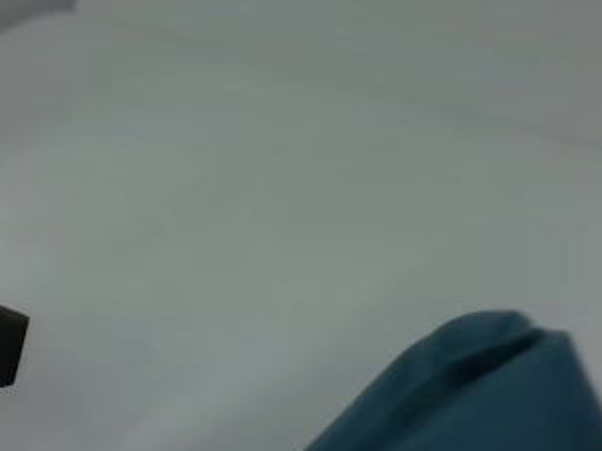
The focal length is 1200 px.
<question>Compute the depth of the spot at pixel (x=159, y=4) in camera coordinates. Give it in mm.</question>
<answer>around 860 mm</answer>
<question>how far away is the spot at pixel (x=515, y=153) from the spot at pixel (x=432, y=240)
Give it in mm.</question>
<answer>around 73 mm</answer>
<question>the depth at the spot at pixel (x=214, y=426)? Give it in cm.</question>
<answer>around 44.0 cm</answer>
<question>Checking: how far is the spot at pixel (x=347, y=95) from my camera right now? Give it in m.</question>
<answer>around 0.650 m</answer>
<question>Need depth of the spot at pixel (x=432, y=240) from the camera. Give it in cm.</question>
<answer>around 51.1 cm</answer>
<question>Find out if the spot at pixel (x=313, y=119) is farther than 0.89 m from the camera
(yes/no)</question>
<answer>no</answer>
